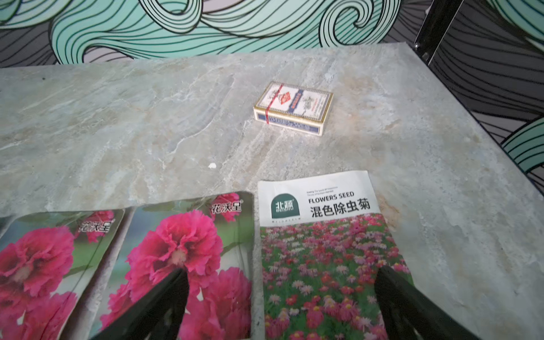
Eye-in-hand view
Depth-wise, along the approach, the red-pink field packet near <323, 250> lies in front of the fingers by 0.051 m.
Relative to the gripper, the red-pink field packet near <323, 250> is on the right.
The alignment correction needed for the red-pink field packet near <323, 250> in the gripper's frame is 0.039 m to the right and 0.039 m down.
